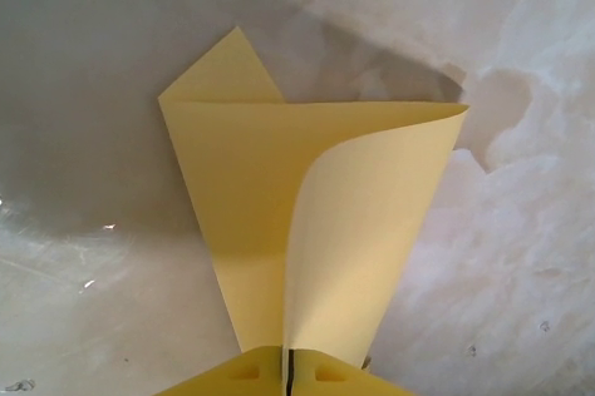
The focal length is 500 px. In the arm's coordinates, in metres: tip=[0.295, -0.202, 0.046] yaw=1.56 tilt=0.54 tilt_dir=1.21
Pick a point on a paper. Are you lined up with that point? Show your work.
Paper: at (313, 193)
Spot straight below the gripper: (232, 286)
Offset right in the image ~ 0.016 m
Offset up in the image ~ 0.025 m
Image right, in the arm's axes = (cos(yaw), sin(yaw)) = (cos(1.56), sin(1.56)) = (0.011, 1.000)
Image up, in the arm's axes = (-sin(yaw), cos(yaw)) = (-1.000, 0.011)
Move = offset right * image right + offset up * image up = 0.016 * (0.011, 1.000) + 0.025 * (-1.000, 0.011) = (-0.025, 0.016) m
Target = tip + move = (0.295, -0.202) + (-0.025, 0.016) = (0.270, -0.186) m
Distance to move = sqrt((-0.025)**2 + 0.016**2) = 0.030 m
Lined up (within 0.02 m)? 0.030 >= 0.02, so no
